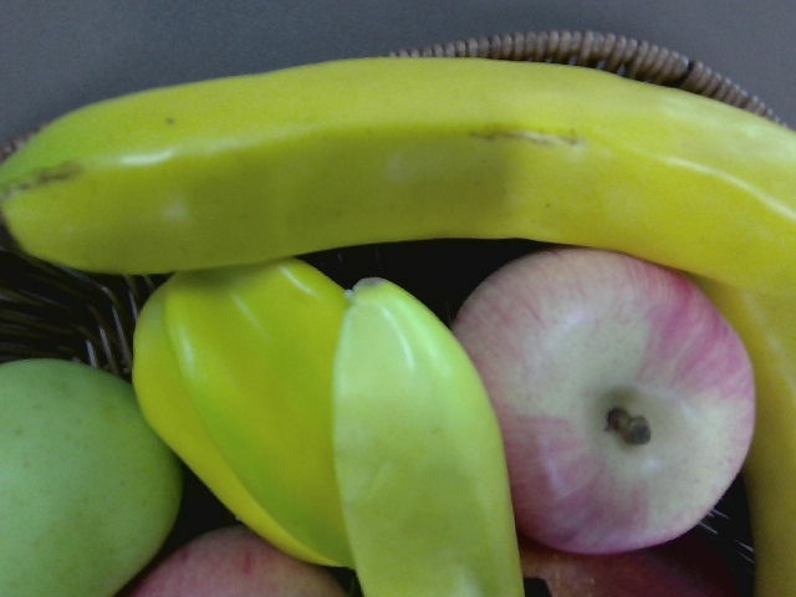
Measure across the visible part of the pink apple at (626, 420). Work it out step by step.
Real span ≈ 7.4 cm
Edge pixels: (570, 249), (666, 541)
Apparent span = √((666 − 570)² + (541 − 249)²) = 307 px
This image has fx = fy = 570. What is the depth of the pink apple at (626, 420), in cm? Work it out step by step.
Distance from the camera = focal length × real span / apparent span = 570 × 7.4 / 307 = 13.7 cm
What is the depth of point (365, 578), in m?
0.114
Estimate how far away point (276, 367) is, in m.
0.123
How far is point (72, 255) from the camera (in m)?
0.117
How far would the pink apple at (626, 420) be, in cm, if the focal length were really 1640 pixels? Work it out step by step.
Distance from the camera = focal length × real span / apparent span = 1640 × 7.4 / 307 = 39.5 cm
